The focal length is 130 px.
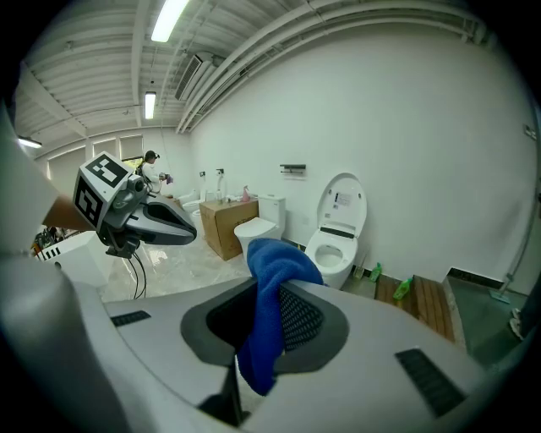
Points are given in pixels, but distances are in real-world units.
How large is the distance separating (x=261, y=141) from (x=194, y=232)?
1.808m

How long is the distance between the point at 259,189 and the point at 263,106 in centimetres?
121.1

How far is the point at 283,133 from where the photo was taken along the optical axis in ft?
4.552

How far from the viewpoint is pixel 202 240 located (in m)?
1.928

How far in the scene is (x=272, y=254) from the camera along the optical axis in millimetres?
112

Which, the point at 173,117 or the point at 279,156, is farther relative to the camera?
the point at 173,117

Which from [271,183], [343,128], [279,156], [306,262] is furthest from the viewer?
[271,183]

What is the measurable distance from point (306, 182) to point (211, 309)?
4.823ft

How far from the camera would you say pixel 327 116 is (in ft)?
3.312

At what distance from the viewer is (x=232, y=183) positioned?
2.429m

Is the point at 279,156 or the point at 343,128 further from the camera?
the point at 279,156

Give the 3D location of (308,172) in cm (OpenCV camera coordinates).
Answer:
(43.5, -47.9, 133.1)

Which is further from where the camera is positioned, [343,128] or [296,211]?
[296,211]

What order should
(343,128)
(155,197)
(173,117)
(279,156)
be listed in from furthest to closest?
(173,117)
(279,156)
(343,128)
(155,197)

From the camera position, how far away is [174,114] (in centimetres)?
258.1

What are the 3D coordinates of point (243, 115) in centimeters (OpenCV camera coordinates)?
(-42.7, -162.5, 173.8)

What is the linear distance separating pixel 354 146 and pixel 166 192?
4846 millimetres

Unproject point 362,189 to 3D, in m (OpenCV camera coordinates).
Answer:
(0.798, -0.221, 0.946)

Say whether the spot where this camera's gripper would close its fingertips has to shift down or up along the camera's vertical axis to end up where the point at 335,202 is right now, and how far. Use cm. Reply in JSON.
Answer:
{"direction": "up", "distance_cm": 17.5}

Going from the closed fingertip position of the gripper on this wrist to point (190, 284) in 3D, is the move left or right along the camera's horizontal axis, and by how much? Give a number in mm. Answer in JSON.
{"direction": "left", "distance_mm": 826}

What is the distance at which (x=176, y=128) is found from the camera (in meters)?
3.154

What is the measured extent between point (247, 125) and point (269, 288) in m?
2.235

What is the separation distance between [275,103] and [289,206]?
4.485 ft

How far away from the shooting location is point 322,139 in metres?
1.122

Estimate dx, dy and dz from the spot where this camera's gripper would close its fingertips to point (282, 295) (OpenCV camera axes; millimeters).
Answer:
(17, 10, -16)

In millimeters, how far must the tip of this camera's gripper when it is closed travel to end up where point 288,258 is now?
29

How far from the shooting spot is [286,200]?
64.85 inches
